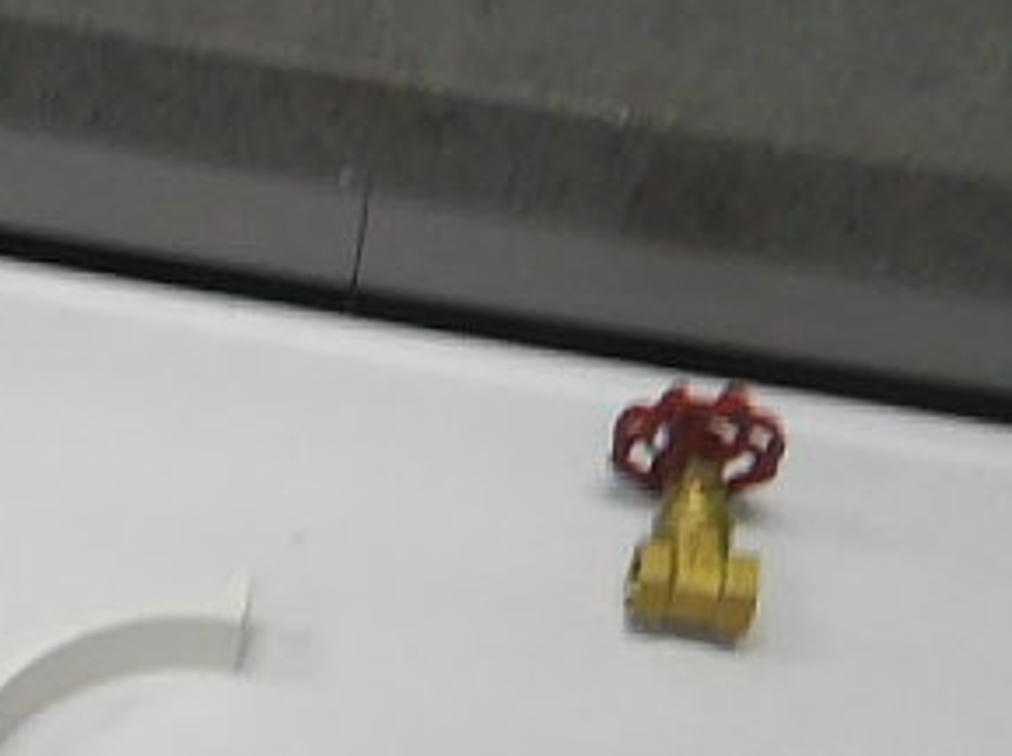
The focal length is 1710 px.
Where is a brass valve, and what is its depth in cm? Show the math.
Pixel: (698, 586)
Edges: (649, 540), (753, 557)
Size in pixels = √((753 - 649)² + (557 - 540)²) = 105 px
Physical size ≈ 3.0 cm
Depth = focal length · physical size / size in pixels = 1710 · 3.0 / 105 = 48.9 cm
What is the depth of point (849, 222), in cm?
55.2
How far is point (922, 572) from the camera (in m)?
0.530
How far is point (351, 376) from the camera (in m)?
0.575
